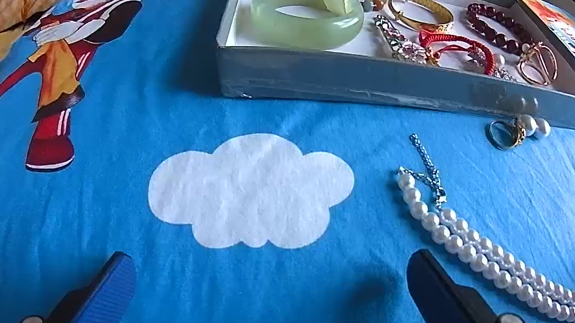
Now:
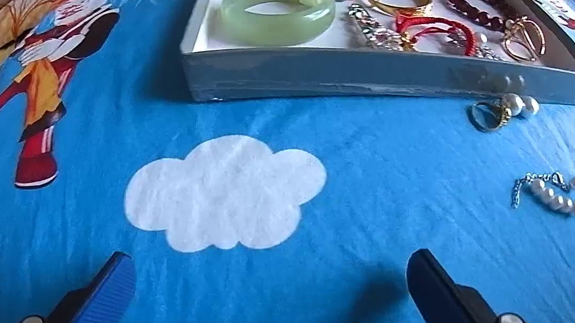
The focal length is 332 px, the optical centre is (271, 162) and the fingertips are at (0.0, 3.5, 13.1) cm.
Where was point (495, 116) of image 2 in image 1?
[511, 135]
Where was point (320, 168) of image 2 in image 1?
[349, 172]
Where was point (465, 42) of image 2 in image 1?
[484, 62]
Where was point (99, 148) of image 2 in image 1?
[121, 135]
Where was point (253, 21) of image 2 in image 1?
[285, 22]
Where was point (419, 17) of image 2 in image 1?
[442, 34]
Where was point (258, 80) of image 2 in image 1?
[289, 81]
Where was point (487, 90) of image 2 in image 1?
[504, 109]
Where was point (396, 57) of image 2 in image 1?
[422, 70]
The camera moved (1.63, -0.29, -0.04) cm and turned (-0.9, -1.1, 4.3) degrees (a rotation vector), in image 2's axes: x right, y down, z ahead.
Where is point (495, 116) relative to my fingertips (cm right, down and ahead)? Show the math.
Same point in image 1: (511, 135)
Lens distortion: too large to triangulate
Depth by eye ≈ 16.1 cm
Right of the camera ≈ 13.1 cm
Down from the camera ≈ -2.7 cm
From the fingertips = (right, down, depth) - fingertips = (13.1, -2.7, 16.1) - (0.0, 3.5, 13.1) = (13.1, -6.2, 3.0) cm
Between the fingers? no
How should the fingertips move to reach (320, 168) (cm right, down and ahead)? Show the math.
Same point in image 1: (349, 172)
Lens distortion: small
With the camera's turn undone = (349, 172) rotated by (0.9, 1.1, -4.3) degrees = (356, 161)
Disparity in x = 356 - 320 = 36 px
Pixels from centre = 356 - 271 = 85 px
Depth = (focal length × move right - pixels from centre × move ahead) / disparity = (332 × 1.63 - 85 × (-0.04)) / 36 = (541.16 - (-3.4)) / 36 = 544.56 / 36 = 15.1 cm
Right of the camera = (x - centre x) × depth / focal length = (320 - 271) × 15.1 / 332 = 2.2 cm
Down from the camera = (y - centre y) × depth / focal length = (168 - 162) × 15.1 / 332 = 0.3 cm
From the fingertips = (right, down, depth) - fingertips = (2.2, 0.3, 15.1) - (0.0, 3.5, 13.1) = (2.2, -3.2, 2.0) cm
Between the fingers? no
